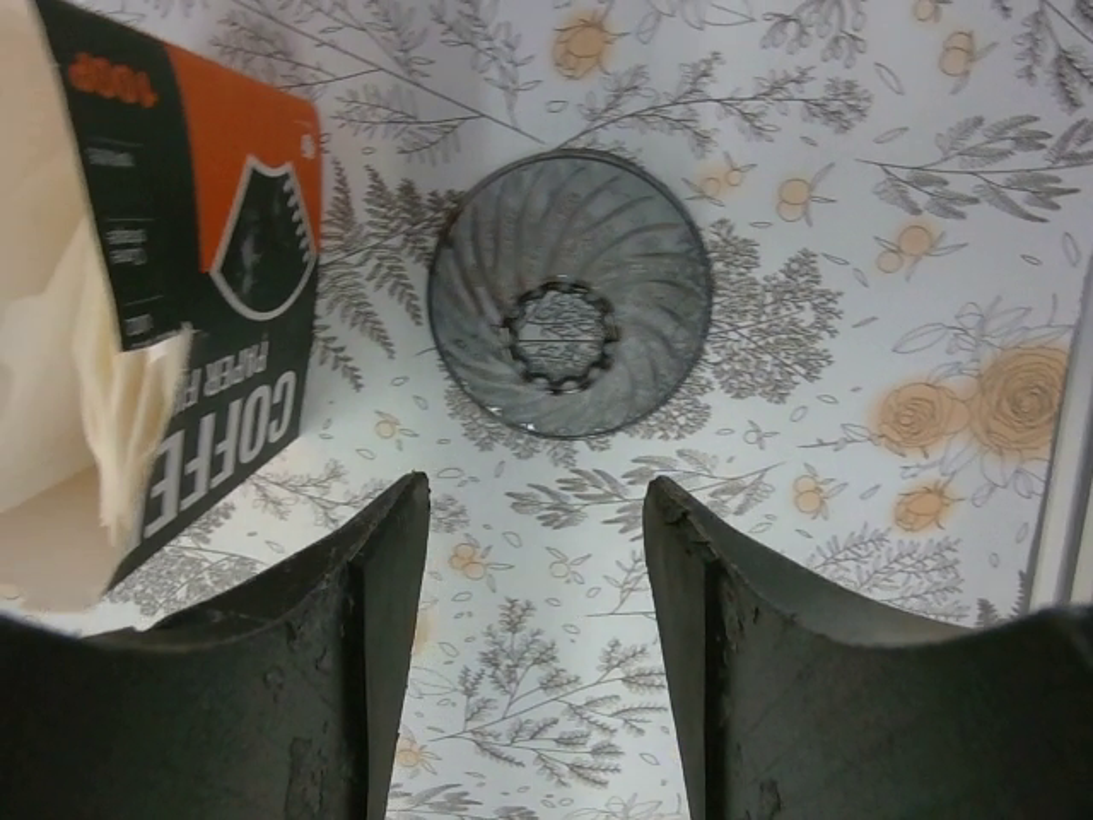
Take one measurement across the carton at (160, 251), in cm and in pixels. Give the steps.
Actual size ≈ 12.8 cm
Endpoints: (160, 41), (160, 547)
Size in pixels = 547 − 41 = 506 px
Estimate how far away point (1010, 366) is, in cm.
25.3
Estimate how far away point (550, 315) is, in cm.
26.0
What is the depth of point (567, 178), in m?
0.246
